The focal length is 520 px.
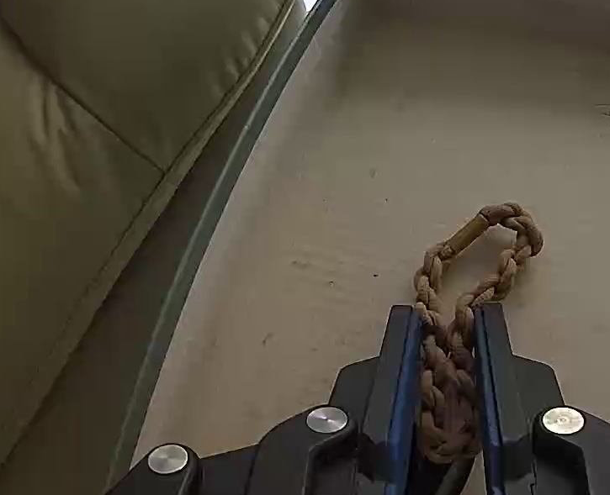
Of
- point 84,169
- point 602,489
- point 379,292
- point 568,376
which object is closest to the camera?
point 602,489

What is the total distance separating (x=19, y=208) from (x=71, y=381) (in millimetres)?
148

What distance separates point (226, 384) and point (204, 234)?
0.041 m

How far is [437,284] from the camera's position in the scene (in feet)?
0.439

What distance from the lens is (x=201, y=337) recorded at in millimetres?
136

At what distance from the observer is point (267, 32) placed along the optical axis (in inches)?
14.52

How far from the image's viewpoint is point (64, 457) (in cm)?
39.3

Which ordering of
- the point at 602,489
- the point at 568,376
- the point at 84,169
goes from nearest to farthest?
1. the point at 602,489
2. the point at 568,376
3. the point at 84,169

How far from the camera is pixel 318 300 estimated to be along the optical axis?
145mm

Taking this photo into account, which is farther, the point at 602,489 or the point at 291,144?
the point at 291,144

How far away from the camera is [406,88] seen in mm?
164

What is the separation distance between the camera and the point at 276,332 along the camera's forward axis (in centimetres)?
14.5

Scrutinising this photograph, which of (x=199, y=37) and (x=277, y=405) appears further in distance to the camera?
(x=199, y=37)

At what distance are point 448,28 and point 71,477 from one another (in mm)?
442

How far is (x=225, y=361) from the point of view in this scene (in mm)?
142

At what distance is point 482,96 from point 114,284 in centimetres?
33.5

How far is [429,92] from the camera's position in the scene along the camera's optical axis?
0.530 ft

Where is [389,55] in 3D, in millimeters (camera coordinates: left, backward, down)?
(-27, -170, -66)

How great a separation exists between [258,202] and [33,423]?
37.4 centimetres

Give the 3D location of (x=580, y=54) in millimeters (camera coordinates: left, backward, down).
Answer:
(-91, -148, -65)

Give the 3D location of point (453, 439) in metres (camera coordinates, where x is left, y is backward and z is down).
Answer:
(-0.034, -0.117, 0.048)
